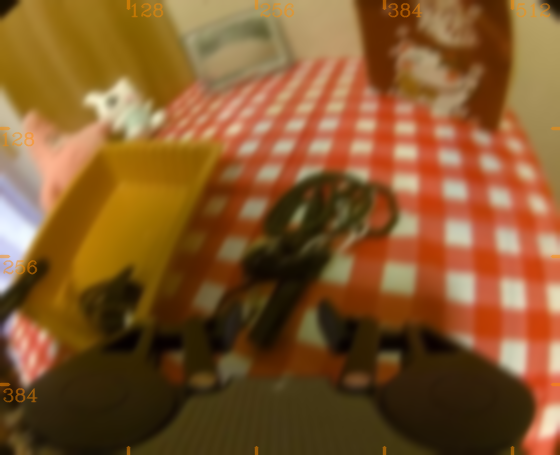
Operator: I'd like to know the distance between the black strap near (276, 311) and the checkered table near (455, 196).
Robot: 0.208 meters
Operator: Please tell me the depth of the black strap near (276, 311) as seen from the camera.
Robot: 0.195 meters
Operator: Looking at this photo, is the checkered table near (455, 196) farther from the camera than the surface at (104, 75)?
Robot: no
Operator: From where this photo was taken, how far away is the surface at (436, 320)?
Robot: 0.166 meters
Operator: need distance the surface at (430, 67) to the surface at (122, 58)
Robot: 0.663 meters
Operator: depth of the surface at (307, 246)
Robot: 0.214 meters
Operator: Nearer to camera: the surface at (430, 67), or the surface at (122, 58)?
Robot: the surface at (430, 67)
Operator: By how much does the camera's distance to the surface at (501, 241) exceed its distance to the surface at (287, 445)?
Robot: 0.140 meters
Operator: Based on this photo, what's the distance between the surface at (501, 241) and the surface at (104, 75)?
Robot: 0.771 meters
